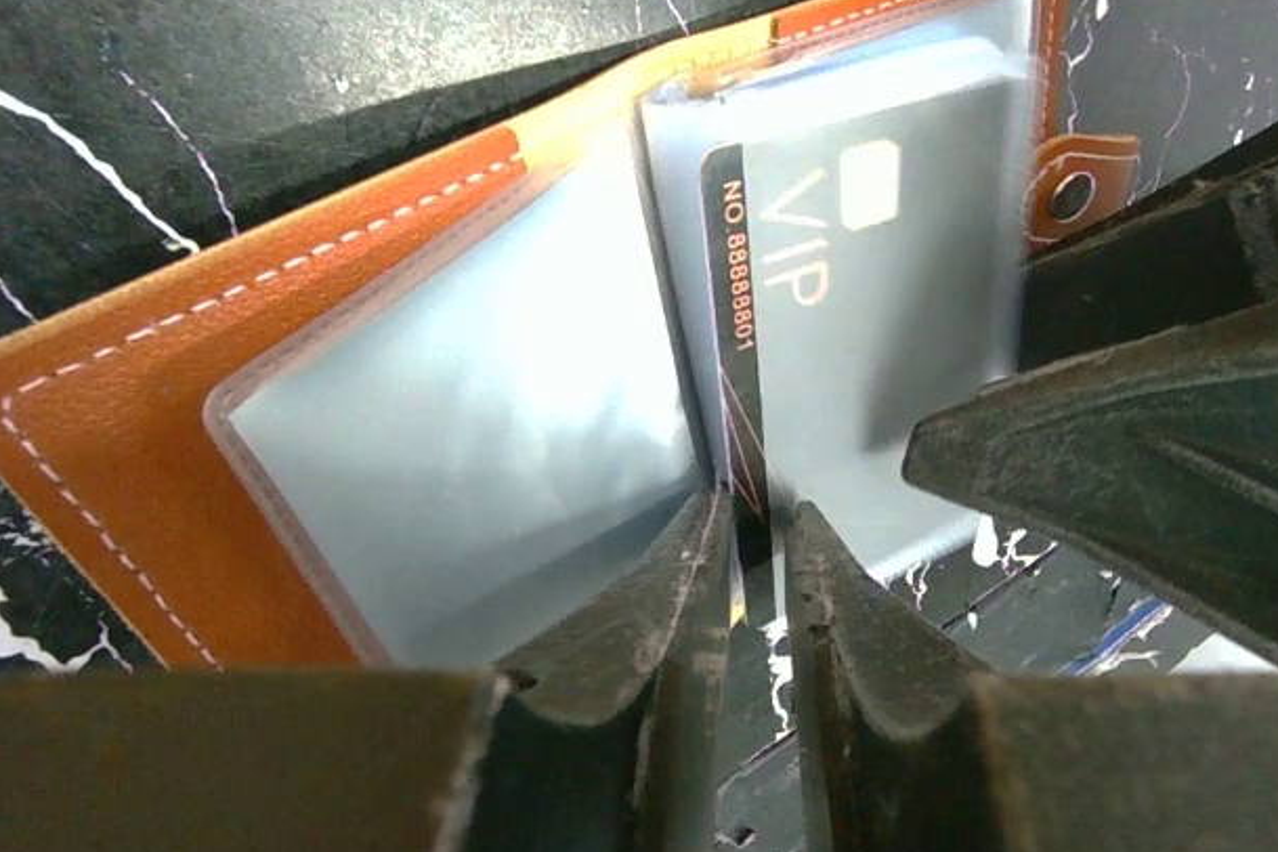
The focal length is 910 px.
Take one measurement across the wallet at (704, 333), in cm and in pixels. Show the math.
Real size: about 17.3 cm
Edge pixels: (66, 551), (1130, 189)
Size in pixels = sqrt((1130 - 66)^2 + (551 - 189)^2) = 1124 px
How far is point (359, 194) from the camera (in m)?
0.10
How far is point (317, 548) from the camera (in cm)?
10.8
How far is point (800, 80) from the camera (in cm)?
12.3
